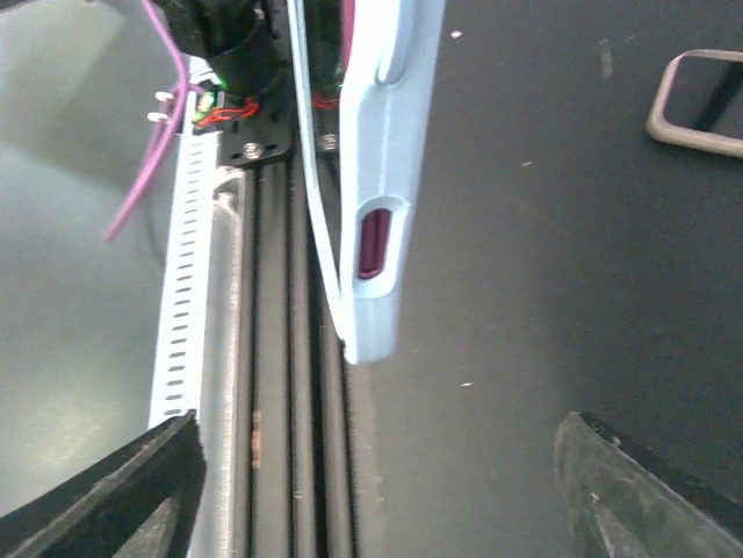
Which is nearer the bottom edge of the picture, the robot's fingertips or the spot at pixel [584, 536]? The spot at pixel [584, 536].
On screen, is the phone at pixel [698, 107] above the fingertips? Yes.
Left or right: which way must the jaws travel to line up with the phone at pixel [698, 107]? Right.
